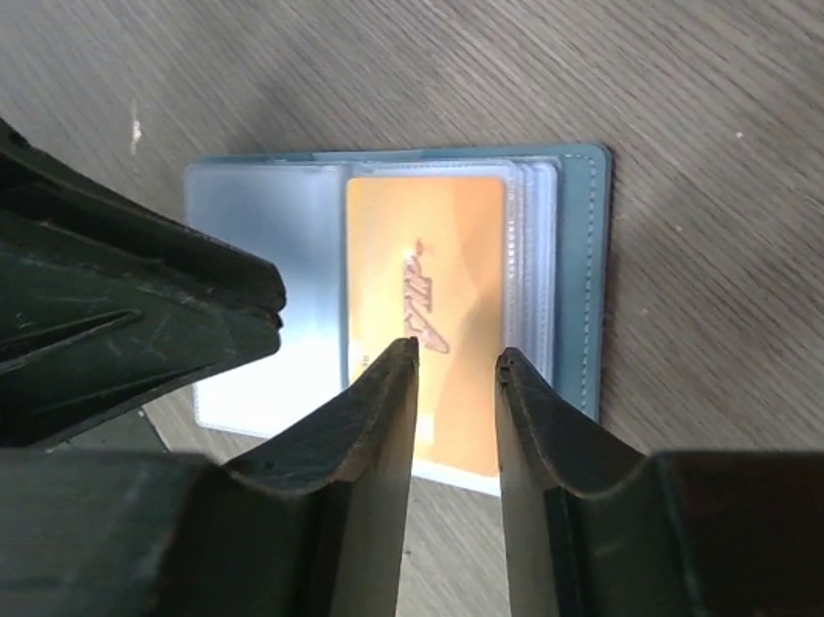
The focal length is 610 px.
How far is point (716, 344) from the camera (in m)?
0.150
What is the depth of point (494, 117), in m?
0.174
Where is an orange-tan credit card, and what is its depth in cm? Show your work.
Position in the image: (422, 234)
Endpoints: (425, 177), (425, 461)
Span in the image = 461 - 177 = 284 px
Actual span ≈ 8.4 cm
Depth = focal length * actual span / span in the image = 610 * 8.4 / 284 = 18.0 cm
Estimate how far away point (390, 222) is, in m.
0.180
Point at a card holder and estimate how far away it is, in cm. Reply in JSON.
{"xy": [273, 206], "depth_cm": 20.5}
